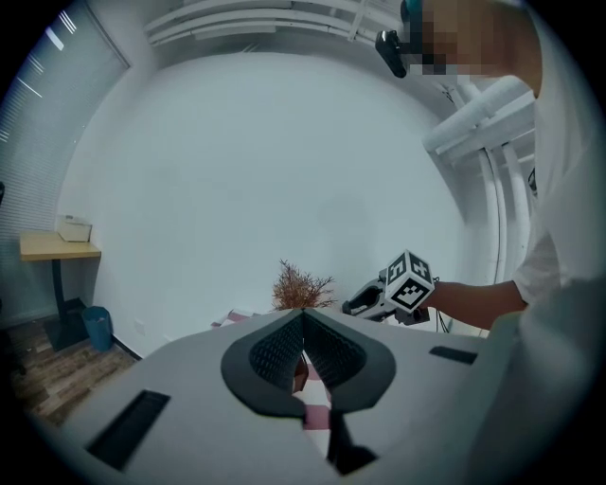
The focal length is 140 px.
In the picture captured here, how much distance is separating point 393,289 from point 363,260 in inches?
17.34

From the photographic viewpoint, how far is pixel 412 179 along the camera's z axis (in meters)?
0.693

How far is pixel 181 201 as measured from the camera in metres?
0.552

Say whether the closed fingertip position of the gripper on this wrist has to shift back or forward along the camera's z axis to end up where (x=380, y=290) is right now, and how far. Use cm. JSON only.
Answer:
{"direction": "forward", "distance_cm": 18.4}

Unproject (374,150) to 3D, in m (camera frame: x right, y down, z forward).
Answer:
(0.401, -0.501, 0.667)

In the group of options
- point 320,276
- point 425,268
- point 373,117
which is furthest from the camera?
point 373,117

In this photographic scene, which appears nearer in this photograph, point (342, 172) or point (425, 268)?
point (425, 268)

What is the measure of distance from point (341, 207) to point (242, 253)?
47.7 centimetres

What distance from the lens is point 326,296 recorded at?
58.3 cm

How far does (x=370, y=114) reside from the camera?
2.237 feet

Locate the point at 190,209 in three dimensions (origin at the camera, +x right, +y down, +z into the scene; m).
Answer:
(-0.515, -0.142, 0.557)

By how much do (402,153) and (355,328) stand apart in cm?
103.5

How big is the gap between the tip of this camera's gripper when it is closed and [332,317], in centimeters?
2.2

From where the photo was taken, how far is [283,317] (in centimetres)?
9.4

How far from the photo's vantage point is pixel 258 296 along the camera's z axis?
57.6cm

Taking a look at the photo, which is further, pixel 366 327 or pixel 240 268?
pixel 240 268

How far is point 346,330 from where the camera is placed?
74 millimetres

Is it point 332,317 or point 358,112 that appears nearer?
point 332,317

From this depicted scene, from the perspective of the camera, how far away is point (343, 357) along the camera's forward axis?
0.214ft

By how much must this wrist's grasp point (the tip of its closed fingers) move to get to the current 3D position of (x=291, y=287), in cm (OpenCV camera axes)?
(-5.0, 12.9, 42.5)

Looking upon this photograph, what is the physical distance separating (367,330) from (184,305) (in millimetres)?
810

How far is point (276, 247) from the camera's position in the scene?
0.592m

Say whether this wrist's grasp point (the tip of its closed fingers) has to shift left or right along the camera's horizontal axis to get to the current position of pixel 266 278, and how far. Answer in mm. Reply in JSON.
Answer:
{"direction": "left", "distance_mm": 158}

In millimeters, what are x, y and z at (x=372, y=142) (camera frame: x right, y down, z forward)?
(398, -554, 668)

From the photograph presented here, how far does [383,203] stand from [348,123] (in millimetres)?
496

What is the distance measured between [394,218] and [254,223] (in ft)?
2.251

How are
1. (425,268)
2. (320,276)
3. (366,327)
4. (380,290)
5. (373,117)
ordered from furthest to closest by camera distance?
(373,117) > (320,276) > (380,290) > (425,268) > (366,327)
